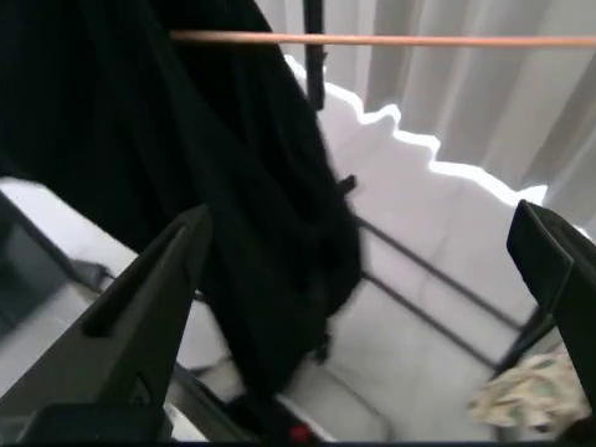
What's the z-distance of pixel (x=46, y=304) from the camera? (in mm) 384 millimetres
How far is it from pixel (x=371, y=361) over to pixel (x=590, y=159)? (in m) 0.780 metres
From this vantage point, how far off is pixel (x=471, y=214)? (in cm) 129.5 centimetres
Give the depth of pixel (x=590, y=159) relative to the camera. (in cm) 96.4 centimetres
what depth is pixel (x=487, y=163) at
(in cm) 123.0 centimetres
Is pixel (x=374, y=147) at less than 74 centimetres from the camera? No
